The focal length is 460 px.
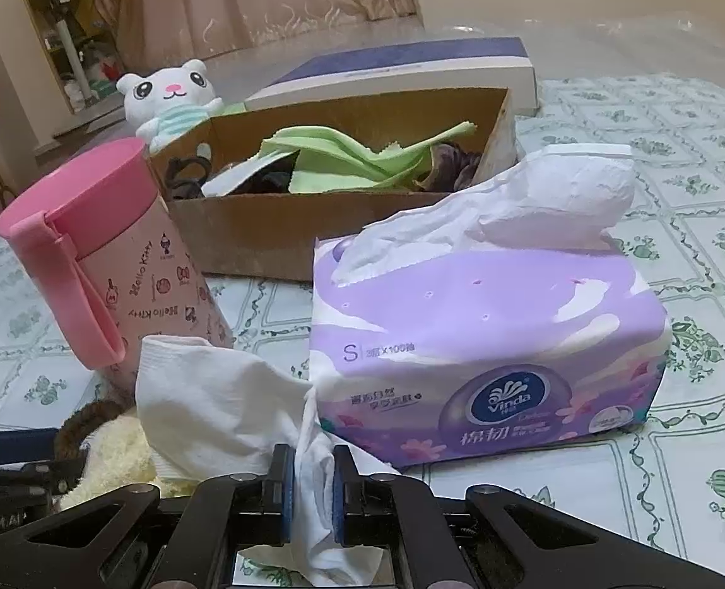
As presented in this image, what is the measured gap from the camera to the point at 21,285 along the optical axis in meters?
0.422

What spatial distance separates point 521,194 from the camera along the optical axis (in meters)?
0.173

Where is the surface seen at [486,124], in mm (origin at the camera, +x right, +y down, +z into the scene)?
(113, -154, 398)

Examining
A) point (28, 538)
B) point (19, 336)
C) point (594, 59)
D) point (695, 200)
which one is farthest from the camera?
point (594, 59)

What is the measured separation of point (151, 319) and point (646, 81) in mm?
712

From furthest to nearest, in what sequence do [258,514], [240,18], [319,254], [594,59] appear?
[240,18] > [594,59] > [319,254] > [258,514]

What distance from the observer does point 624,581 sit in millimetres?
52

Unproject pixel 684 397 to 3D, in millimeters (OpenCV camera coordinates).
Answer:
(153, 43, 181)

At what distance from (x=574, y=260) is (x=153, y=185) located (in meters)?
0.194

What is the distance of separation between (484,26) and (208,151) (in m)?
0.935

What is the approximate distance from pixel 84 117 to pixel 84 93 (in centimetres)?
13.7

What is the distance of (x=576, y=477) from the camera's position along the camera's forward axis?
0.540 ft

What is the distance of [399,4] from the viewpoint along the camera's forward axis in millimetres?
1717

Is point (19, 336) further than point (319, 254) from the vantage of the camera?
Yes

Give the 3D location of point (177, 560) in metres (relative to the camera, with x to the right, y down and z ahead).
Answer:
(-0.027, 0.039, 0.057)

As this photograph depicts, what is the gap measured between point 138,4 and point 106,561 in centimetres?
245.1

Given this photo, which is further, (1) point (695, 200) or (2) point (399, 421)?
(1) point (695, 200)

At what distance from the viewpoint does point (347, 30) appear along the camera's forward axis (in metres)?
1.630

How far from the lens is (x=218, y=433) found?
123 mm

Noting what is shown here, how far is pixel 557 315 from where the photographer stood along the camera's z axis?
0.153 metres

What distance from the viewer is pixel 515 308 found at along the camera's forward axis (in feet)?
0.516

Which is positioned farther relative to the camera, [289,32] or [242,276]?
[289,32]

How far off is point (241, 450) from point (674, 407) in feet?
0.614
